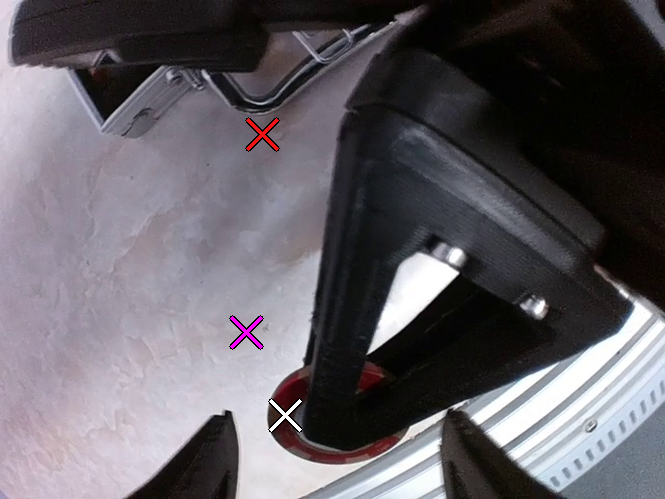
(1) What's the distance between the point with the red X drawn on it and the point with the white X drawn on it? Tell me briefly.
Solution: About 12.8 centimeters, straight-line.
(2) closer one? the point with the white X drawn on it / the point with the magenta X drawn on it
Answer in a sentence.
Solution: The point with the white X drawn on it sits closer.
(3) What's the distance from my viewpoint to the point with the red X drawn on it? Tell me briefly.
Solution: Roughly 16.6 centimeters from the viewpoint.
